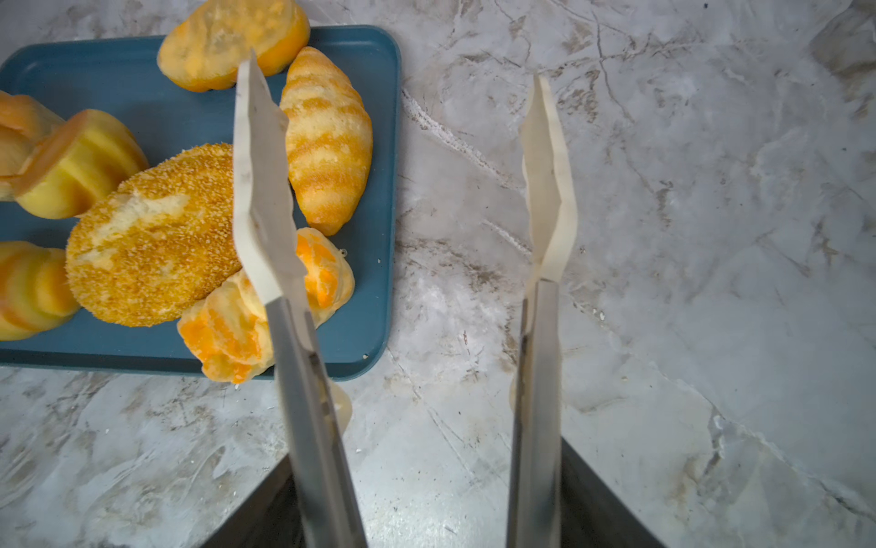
whats the distance gripper tips -> the blue tray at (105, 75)
(in cm)

Roughly 42.0 centimetres.

